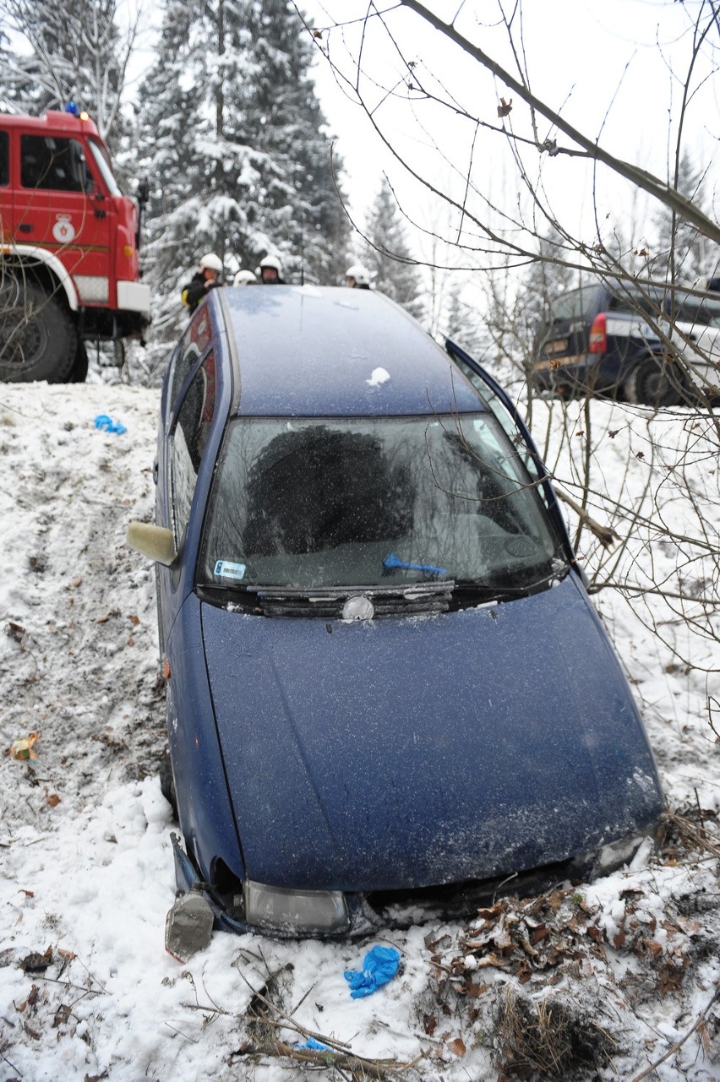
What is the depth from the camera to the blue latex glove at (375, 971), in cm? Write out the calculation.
Edges: (350, 995), (399, 953)
Actual span across the view ≈ 20.0 cm
Span in the image = sqrt((399 - 350)^2 + (995 - 953)^2) = 65 px
Focal length ≈ 770 px
Distance from the camera = focal length * actual span / span in the image = 770 * 20.0 / 65 = 236.9 cm
